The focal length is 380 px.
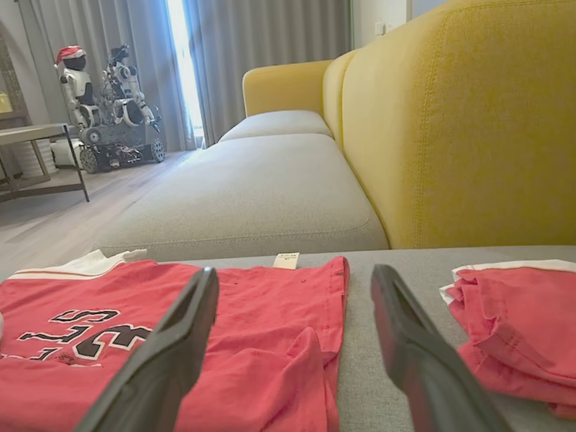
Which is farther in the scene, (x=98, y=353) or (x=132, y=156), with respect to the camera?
(x=132, y=156)

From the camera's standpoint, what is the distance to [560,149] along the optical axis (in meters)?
0.540

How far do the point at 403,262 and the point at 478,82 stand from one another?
0.925 feet

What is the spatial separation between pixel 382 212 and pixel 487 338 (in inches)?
21.30

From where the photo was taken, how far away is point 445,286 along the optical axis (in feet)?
1.141

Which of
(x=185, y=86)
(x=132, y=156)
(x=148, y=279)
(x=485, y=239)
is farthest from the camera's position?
(x=185, y=86)

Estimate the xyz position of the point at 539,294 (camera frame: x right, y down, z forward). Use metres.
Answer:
(0.181, 0.057, 0.267)

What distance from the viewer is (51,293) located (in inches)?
16.43

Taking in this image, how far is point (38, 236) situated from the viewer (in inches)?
71.31

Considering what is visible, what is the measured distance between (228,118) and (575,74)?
3.526 m

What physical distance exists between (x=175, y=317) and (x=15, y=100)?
384.6 cm

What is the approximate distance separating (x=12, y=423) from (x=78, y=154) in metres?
3.525

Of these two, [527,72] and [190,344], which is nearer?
[190,344]

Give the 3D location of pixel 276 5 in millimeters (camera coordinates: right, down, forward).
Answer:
(-98, -1857, 3501)

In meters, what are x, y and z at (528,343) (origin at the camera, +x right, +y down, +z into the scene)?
(0.142, 0.075, 0.215)

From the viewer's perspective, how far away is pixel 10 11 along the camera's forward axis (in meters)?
3.300

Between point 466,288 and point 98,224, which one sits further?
point 98,224

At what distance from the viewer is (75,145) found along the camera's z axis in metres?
3.319

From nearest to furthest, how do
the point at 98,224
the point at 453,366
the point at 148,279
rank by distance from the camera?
the point at 453,366, the point at 148,279, the point at 98,224

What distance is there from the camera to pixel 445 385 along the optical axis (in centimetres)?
6.8

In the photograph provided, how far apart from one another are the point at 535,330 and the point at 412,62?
45.9cm

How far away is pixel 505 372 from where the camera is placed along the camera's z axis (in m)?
0.218

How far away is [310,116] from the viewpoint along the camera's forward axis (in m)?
2.349
